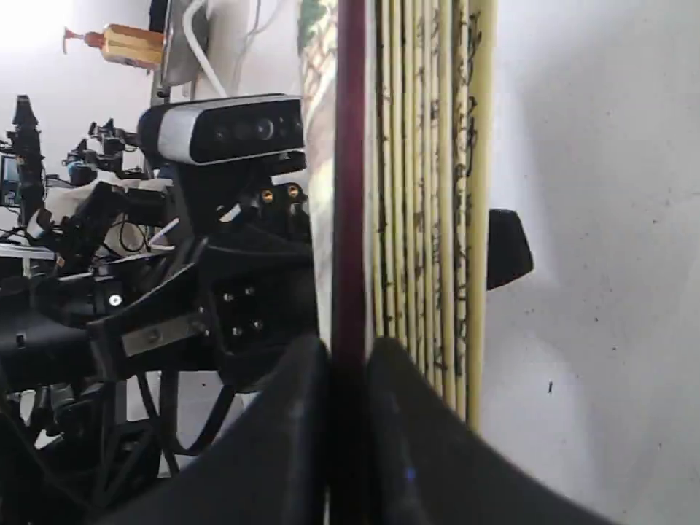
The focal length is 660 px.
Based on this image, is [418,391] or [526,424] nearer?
[418,391]

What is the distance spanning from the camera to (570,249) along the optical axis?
0.820ft

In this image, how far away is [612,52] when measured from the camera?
0.767ft

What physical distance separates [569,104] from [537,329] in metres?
0.09

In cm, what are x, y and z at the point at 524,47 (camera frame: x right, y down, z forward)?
(7.6, -9.4, 28.5)

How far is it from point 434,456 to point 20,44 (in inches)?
141.86

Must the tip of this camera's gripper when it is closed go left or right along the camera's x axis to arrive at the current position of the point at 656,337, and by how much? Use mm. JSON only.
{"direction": "right", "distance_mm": 97}

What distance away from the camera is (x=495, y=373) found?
0.29 meters

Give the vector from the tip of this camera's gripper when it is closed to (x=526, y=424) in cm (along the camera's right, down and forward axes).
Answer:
(7.2, 4.2, 14.8)

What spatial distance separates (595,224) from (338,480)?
165mm

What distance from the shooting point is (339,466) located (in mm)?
109

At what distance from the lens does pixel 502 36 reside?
302 millimetres

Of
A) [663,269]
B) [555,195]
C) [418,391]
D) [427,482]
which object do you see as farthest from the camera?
[555,195]

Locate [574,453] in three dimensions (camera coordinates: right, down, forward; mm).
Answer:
(81, 68, 243)

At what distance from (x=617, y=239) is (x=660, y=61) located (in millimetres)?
60

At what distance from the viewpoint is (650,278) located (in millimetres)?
214

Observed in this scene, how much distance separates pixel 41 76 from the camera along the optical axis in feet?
10.39

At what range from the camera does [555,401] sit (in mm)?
254

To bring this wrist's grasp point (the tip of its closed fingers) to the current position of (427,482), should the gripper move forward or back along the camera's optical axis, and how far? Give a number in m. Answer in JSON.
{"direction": "back", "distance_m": 0.052}

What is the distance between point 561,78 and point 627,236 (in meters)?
0.07

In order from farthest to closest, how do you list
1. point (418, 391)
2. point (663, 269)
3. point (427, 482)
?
point (663, 269) → point (418, 391) → point (427, 482)

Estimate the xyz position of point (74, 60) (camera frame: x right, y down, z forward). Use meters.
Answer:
(-1.362, -0.996, 3.203)

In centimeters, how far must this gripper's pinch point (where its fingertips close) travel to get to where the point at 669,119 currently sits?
15.0

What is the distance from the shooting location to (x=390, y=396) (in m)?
0.09

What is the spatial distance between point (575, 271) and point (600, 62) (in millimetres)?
77

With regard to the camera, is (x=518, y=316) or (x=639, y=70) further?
(x=518, y=316)

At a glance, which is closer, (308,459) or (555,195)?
(308,459)
